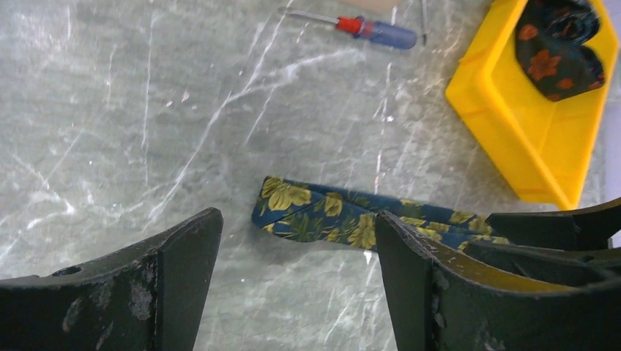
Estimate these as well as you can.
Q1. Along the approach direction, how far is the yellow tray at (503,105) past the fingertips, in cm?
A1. 19.5 cm

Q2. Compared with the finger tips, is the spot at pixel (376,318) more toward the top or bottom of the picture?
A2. bottom

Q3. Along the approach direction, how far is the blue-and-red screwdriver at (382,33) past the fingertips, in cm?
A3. 23.4 cm

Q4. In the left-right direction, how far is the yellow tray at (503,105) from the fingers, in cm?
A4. right by 21.3 cm

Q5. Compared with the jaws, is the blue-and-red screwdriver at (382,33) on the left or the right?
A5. right

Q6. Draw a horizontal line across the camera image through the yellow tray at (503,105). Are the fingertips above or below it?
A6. below

